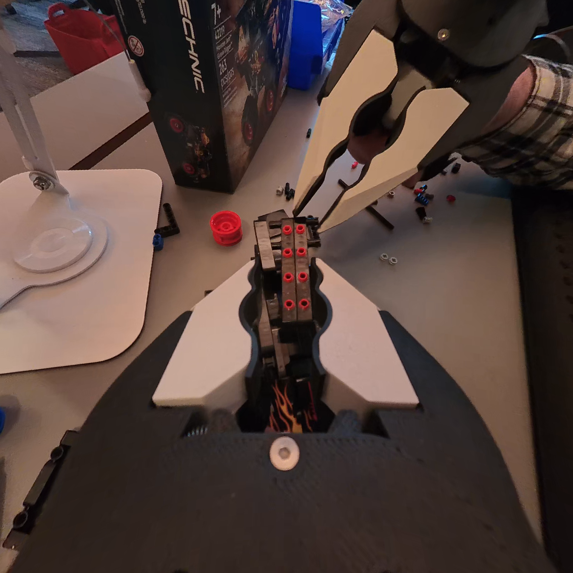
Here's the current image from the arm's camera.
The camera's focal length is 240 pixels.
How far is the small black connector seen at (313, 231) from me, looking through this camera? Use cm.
15.6
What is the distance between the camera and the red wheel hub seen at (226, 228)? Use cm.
24.6
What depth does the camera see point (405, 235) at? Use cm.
27.7
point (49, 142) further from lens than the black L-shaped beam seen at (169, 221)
Yes.
